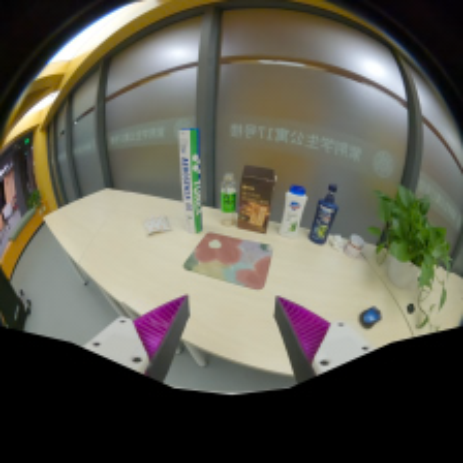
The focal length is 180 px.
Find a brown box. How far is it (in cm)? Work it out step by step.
Pixel: (257, 199)
Endpoints: (240, 196), (268, 201)
Apparent size = sqrt((268 - 240)**2 + (201 - 196)**2) = 28 px
True size ~ 10.5 cm
Depth = focal length * true size / apparent size = 180 * 10.5 / 28 = 67.5 cm
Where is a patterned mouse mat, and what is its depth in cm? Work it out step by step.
Pixel: (230, 259)
Endpoints: (194, 250), (266, 268)
Apparent size = sqrt((266 - 194)**2 + (268 - 250)**2) = 74 px
True size ~ 24.8 cm
Depth = focal length * true size / apparent size = 180 * 24.8 / 74 = 60.3 cm
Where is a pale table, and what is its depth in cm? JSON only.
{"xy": [125, 232], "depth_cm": 68.3}
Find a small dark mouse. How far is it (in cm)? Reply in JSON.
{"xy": [371, 317], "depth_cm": 33.9}
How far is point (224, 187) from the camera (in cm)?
66.3
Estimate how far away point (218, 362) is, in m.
0.896
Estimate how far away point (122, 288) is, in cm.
45.2
